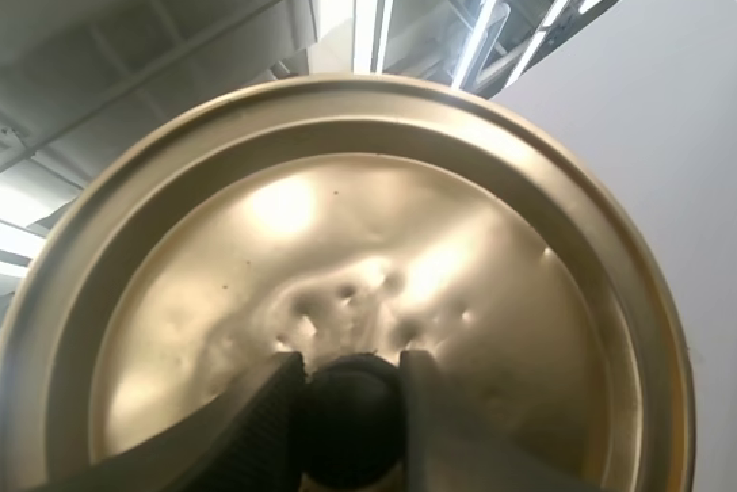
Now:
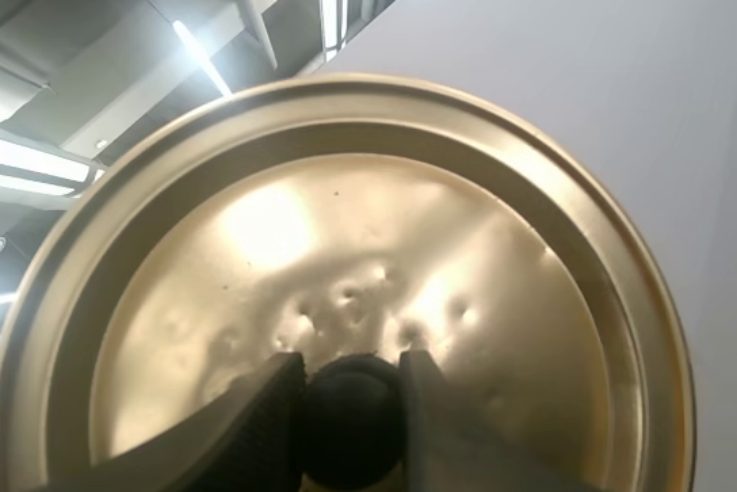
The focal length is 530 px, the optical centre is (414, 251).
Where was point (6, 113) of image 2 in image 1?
[46, 211]
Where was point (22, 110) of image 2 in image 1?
[61, 209]
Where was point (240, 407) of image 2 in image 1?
on the gripper
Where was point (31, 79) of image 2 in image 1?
[76, 182]
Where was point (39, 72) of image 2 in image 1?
[85, 177]
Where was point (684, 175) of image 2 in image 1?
[699, 325]
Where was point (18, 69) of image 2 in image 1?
[66, 173]
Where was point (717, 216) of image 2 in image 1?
[734, 368]
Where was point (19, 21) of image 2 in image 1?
[77, 132]
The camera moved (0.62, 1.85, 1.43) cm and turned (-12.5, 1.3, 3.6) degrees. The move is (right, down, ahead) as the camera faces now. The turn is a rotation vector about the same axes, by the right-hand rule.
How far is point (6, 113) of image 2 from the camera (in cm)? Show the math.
Same point in image 1: (46, 211)
Lens distortion: small
Without the rotation = (46, 211) rotated by (12.5, -1.3, -3.6) degrees = (8, 115)
Disparity in x = 8 − 6 = 2 px, too small to triangulate
Depth ≈ 259.1 cm
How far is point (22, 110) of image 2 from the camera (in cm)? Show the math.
Same point in image 1: (61, 209)
Lens distortion: small
Without the rotation = (61, 209) rotated by (12.5, -1.3, -3.6) degrees = (24, 111)
Disparity in x = 24 − 22 = 2 px, too small to triangulate
Depth ≈ 265.3 cm
